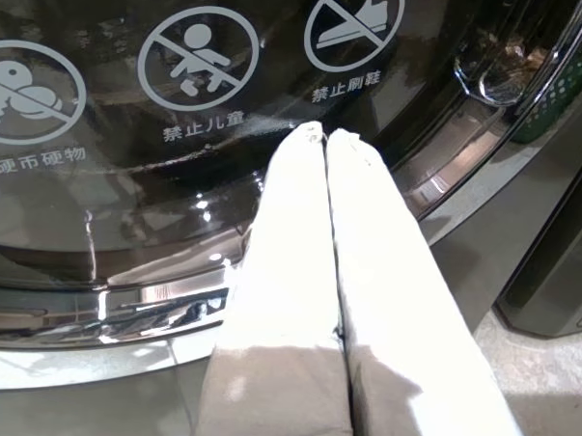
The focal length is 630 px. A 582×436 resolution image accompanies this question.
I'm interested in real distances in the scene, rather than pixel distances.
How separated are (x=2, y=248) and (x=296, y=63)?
0.17m

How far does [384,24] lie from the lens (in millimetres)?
296

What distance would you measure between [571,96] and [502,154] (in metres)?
0.05

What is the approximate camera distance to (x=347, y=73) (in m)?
0.31

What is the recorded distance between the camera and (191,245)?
36.6cm

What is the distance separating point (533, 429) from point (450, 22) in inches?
23.28

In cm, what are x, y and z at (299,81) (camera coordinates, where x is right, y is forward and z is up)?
(0.2, 29.9, 6.5)

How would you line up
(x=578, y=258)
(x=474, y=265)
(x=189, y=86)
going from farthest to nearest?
(x=578, y=258) > (x=474, y=265) > (x=189, y=86)

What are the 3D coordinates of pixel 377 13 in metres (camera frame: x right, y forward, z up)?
(0.038, 0.290, 0.094)

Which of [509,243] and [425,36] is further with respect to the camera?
[509,243]

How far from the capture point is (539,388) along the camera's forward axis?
0.79m

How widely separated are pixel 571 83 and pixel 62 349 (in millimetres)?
338

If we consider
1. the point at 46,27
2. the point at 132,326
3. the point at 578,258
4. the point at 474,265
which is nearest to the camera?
the point at 46,27

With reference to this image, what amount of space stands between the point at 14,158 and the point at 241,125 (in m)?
0.10

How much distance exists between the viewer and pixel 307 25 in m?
0.28

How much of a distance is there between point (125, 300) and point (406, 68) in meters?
0.21

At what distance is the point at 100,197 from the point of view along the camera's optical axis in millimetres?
309

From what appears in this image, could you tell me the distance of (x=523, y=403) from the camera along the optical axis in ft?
2.54

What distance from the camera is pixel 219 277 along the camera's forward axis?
397 mm

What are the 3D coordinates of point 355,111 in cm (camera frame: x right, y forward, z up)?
(3.2, 33.7, 5.7)

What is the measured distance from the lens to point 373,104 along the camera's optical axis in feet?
1.12

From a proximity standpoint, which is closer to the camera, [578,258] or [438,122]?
[438,122]

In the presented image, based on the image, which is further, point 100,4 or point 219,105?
point 219,105
